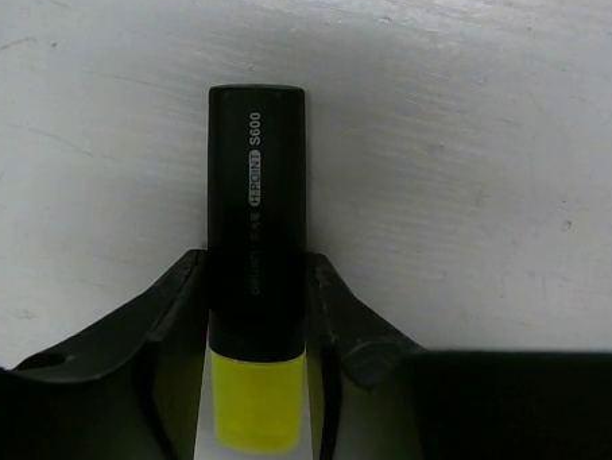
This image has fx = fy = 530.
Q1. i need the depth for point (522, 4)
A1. I'd estimate 12.4 cm.

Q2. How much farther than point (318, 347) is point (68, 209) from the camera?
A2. About 6.8 cm.

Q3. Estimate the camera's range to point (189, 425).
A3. 10.6 cm or so.

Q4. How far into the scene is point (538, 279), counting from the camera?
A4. Approximately 14.9 cm.

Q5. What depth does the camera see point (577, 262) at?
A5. I'd say 14.7 cm.

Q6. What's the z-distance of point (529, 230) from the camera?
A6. The depth is 14.4 cm.

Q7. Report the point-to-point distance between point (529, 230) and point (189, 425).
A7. I get 9.9 cm.

